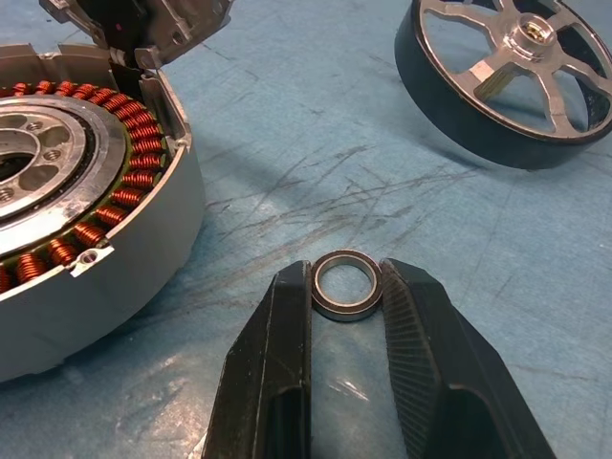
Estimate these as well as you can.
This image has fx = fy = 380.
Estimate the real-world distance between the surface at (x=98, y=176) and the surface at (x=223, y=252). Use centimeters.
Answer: It's about 4.0 centimeters.
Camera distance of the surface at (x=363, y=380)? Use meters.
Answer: 0.093 meters from the camera.
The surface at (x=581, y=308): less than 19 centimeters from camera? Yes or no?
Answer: Yes.
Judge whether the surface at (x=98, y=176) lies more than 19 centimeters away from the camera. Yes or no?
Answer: No.
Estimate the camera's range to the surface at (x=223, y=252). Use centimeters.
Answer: It's roughly 11.3 centimeters from the lens.
